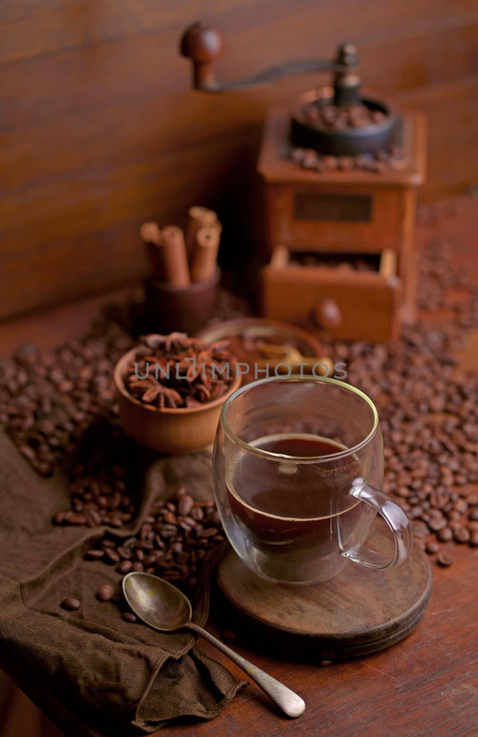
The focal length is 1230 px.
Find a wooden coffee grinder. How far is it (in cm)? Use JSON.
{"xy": [333, 198], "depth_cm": 85.0}
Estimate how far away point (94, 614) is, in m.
0.63
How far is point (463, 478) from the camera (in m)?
0.72
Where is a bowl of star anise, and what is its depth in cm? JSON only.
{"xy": [175, 391], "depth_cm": 68.2}
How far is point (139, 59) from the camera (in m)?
0.88
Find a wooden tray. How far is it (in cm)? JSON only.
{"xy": [330, 606], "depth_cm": 61.4}
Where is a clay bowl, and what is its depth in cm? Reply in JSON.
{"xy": [168, 420], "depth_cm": 67.9}
